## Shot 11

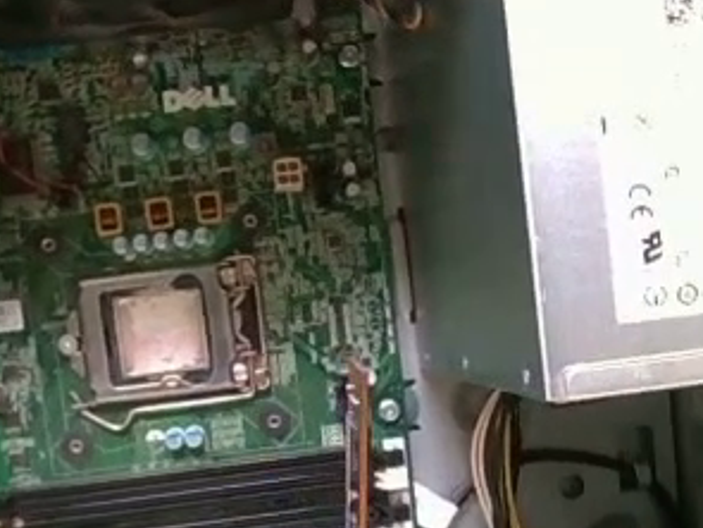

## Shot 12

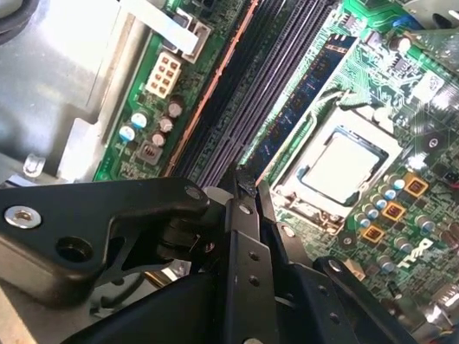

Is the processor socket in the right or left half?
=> right
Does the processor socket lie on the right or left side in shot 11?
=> left
